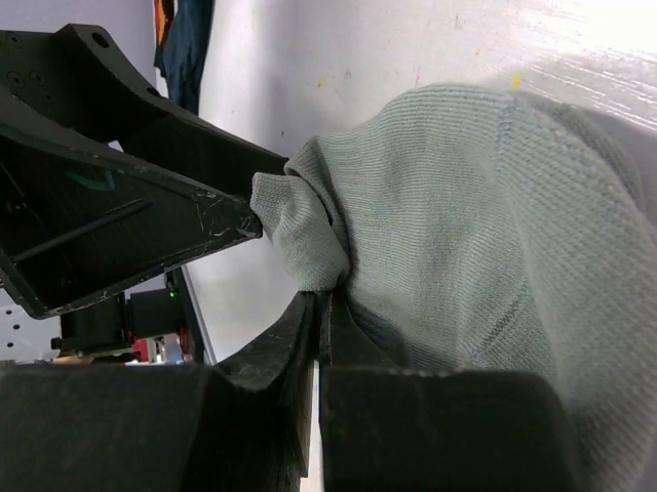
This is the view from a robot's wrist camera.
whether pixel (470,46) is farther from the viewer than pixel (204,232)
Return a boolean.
False

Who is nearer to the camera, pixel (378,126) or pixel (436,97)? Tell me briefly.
Pixel (436,97) is closer to the camera.

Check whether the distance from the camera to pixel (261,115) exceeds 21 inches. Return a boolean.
False

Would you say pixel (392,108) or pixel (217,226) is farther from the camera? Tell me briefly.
Pixel (217,226).

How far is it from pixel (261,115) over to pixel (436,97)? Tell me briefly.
They're about 5.6 inches apart.

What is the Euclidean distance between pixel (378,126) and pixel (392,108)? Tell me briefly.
I'd say 0.3 inches.

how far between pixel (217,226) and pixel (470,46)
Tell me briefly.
My estimate is 3.5 inches.

